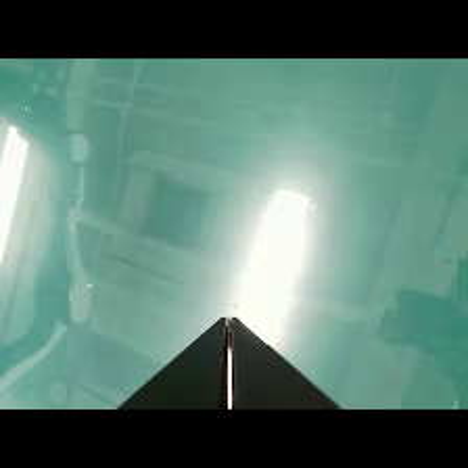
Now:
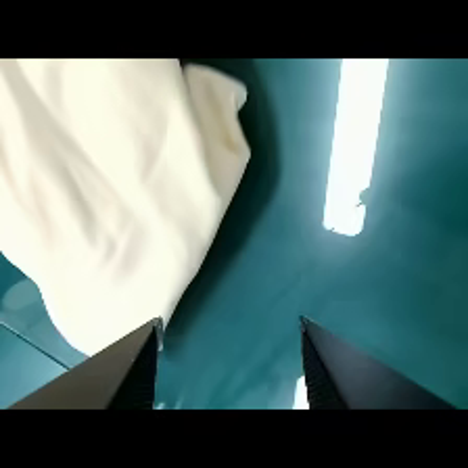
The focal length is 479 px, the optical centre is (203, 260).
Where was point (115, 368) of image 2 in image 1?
on the gripper
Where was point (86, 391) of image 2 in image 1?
on the gripper
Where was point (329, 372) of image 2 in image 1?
on the gripper
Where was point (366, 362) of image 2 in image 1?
on the gripper
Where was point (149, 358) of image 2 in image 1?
on the gripper
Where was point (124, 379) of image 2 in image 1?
on the gripper
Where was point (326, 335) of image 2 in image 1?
on the gripper
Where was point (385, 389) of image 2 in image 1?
on the gripper
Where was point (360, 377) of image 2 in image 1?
on the gripper
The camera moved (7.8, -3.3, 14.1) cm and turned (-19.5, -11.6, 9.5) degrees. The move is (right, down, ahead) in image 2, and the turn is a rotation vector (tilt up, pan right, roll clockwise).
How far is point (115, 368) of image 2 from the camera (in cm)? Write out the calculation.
Same point in image 1: it moves with the camera, so can't triangulate
Depth by eye ≈ 12.4 cm
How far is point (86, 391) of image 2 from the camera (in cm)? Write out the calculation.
Same point in image 1: it moves with the camera, so can't triangulate
Depth by eye ≈ 11.0 cm
